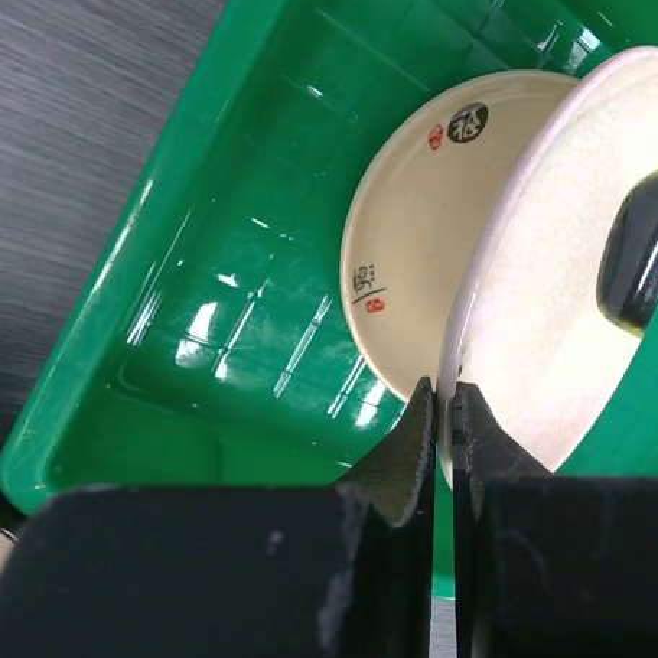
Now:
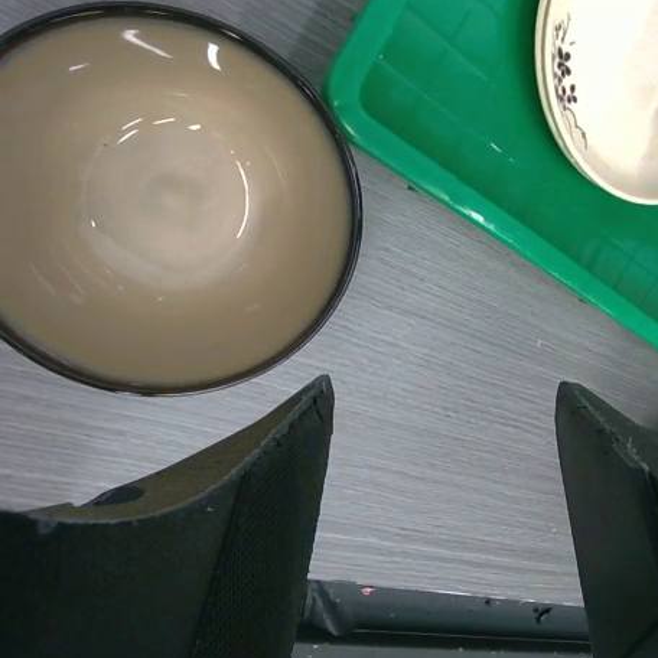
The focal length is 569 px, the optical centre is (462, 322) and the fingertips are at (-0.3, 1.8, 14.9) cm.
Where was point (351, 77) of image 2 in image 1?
[32, 458]
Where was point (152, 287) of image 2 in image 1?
out of view
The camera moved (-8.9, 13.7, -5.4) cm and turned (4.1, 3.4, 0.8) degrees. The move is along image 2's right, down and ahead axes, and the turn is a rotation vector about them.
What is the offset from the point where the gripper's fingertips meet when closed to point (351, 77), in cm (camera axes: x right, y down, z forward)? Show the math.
Match in image 1: (32, 458)
Lens distortion: small
Corrected for the turn = (32, 458) rotated by (-4.1, -3.4, -0.8) degrees = (-31, 517)
Parallax in y = 517 − 77 = 440 px
Pixels from centre = 517 − 322 = 195 px
Depth = (focal length × move down − pixels from centre × move ahead) ÷ parallax = (569 × 13.7 − 195 × (-5.4)) ÷ 440 = (7795.3 − (-1053)) ÷ 440 = 8848.3 ÷ 440 = 20.1 cm
Right of the camera = (x − centre x) × depth ÷ focal length = (351 − 462) × 20.1 ÷ 569 = -3.9 cm
Down from the camera = (y − centre y) × depth ÷ focal length = (77 − 322) × 20.1 ÷ 569 = -8.7 cm
Offset = (right, down, depth) − fingertips = (-3.9, -8.7, 20.1) − (-0.3, 1.8, 14.9) = (-3.6, -10.5, 5.2) cm
Between the fingers? no
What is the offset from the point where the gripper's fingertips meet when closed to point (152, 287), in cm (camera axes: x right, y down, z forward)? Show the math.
Match in image 1: out of view, so can't triangulate
Depth by eye ≈ 22.2 cm
Right of the camera ≈ -12.3 cm
Down from the camera ≈ -1.3 cm
Offset = (right, down, depth) − fingertips = (-12.3, -1.3, 22.2) − (-0.3, 1.8, 14.9) = (-12.0, -3.1, 7.3) cm
Between the fingers? no
